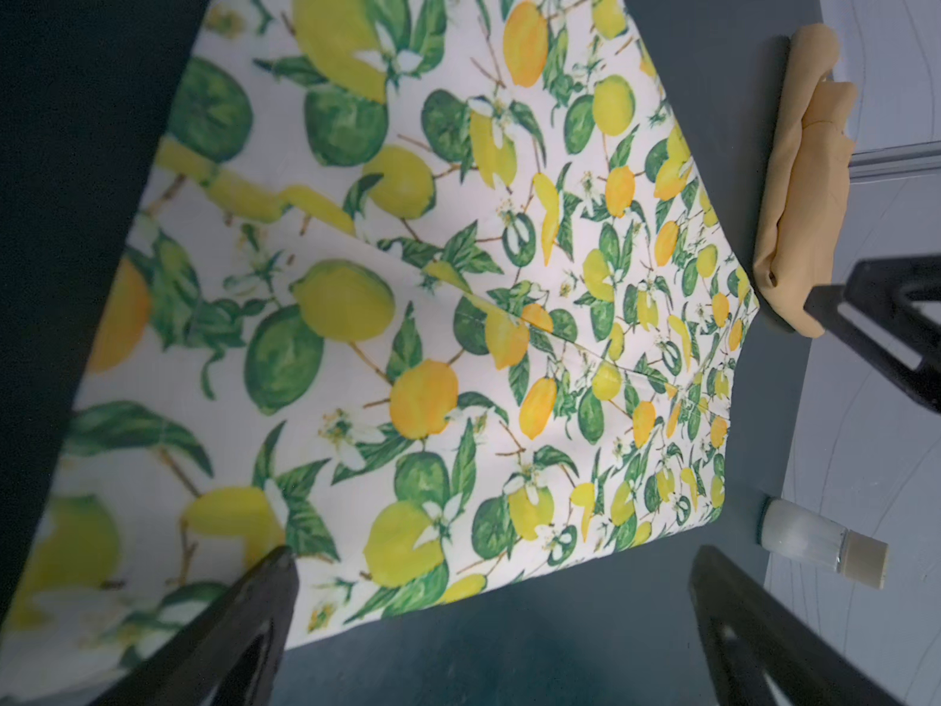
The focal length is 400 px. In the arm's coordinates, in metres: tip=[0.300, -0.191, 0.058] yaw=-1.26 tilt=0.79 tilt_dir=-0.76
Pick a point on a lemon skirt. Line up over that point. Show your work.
Lemon skirt: at (432, 304)
Where the gripper would land: (407, 516)
Gap right in the picture ≈ 0.013 m
Gap up in the picture ≈ 0.059 m
Picture right, in the arm's axes = (cos(yaw), sin(yaw)) = (cos(-1.26), sin(-1.26)) = (0.306, -0.952)
Picture up, in the arm's axes = (-sin(yaw), cos(yaw)) = (0.952, 0.306)
Move = gap right * picture right + gap up * picture up = 0.013 * (0.306, -0.952) + 0.059 * (0.952, 0.306) = (0.060, 0.006) m
New position = tip + move = (0.300, -0.191) + (0.060, 0.006) = (0.360, -0.185) m
Length of the move = sqrt(0.060^2 + 0.006^2) = 0.060 m
Already lined up (within 0.02 m)? 0.060 >= 0.02, so no
